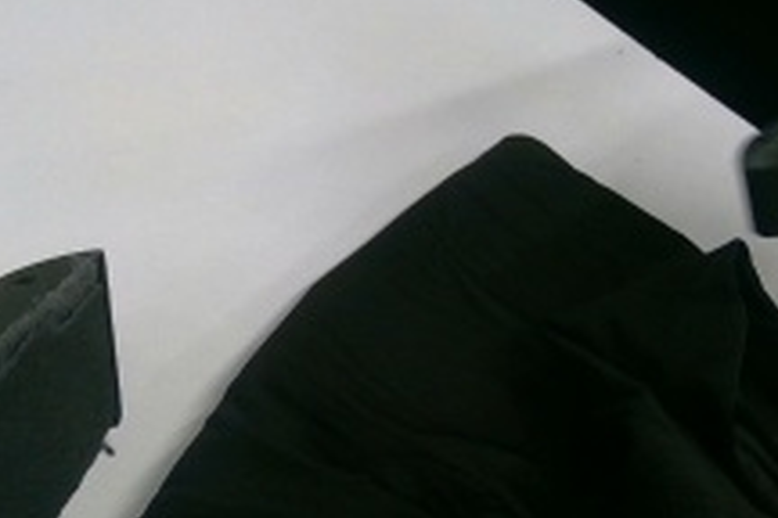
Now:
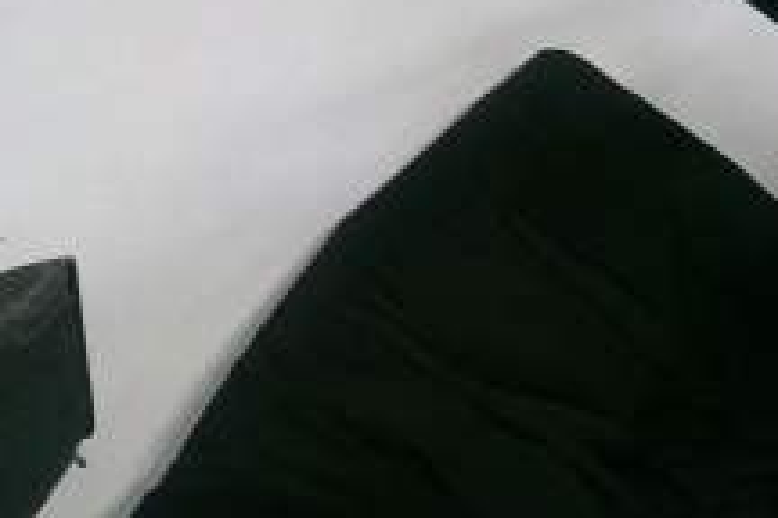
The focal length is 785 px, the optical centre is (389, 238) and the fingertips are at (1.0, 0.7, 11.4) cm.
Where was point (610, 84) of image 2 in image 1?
[568, 169]
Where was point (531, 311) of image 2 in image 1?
[482, 368]
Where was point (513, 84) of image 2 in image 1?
[480, 164]
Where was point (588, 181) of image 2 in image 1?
[545, 255]
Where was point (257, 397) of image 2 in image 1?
[230, 438]
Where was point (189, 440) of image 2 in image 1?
[168, 479]
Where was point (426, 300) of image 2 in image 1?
[386, 354]
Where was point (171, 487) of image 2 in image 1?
[154, 517]
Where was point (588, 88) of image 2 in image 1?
[546, 171]
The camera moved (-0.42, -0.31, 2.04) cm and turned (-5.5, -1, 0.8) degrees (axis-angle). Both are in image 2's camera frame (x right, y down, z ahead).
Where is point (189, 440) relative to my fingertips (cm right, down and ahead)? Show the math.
Match in image 1: (168, 479)
Lens distortion: small
Corrected for the turn = (168, 479) rotated by (5.5, 1, -0.8) degrees = (191, 401)
Disparity in y = 401 - 440 = -39 px
Pixels from centre = 401 - 238 = 163 px
Depth = (focal length × move down - pixels from centre × move ahead) / disparity = (785 × (-0.31) - 163 × 2.04) / (-39) = (-243.35 - 332.52) / (-39) = -575.87 / (-39) = 14.8 cm
Right of the camera = (x - centre x) × depth / focal length = (189 - 389) × 14.8 / 785 = -3.8 cm
Down from the camera = (y - centre y) × depth / focal length = (440 - 238) × 14.8 / 785 = 3.8 cm
From the fingertips = (right, down, depth) - fingertips = (-3.8, 3.8, 14.8) - (1.0, 0.7, 11.4) = (-4.8, 3.1, 3.4) cm
Would the fingertips close on that exact spot? no
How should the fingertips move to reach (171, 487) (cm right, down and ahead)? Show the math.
Match in image 1: (154, 517)
Lens distortion: small
Corrected for the turn = (154, 517) rotated by (5.5, 1, -0.8) degrees = (179, 437)
Disparity in y = 437 - 487 = -50 px
Pixels from centre = 437 - 238 = 199 px
Depth = (focal length × move down - pixels from centre × move ahead) / disparity = (785 × (-0.31) - 199 × 2.04) / (-50) = (-243.35 - 405.96) / (-50) = -649.31 / (-50) = 13.0 cm
Right of the camera = (x - centre x) × depth / focal length = (171 - 389) × 13.0 / 785 = -3.6 cm
Down from the camera = (y - centre y) × depth / focal length = (487 - 238) × 13.0 / 785 = 4.1 cm
From the fingertips = (right, down, depth) - fingertips = (-3.6, 4.1, 13.0) - (1.0, 0.7, 11.4) = (-4.6, 3.4, 1.6) cm
Would the fingertips close on that exact spot? no
